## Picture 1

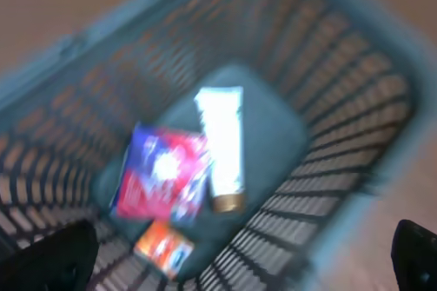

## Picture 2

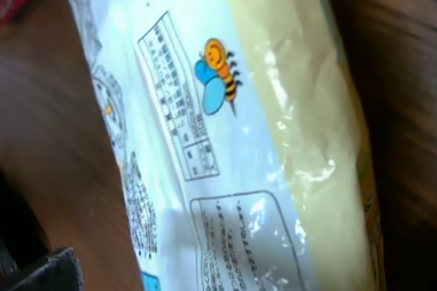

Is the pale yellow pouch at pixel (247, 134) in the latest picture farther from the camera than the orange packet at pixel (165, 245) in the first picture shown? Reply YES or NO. NO
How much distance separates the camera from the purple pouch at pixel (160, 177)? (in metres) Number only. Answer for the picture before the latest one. 0.410
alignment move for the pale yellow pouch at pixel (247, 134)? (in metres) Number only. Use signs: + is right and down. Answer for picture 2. [-0.001, -0.038]
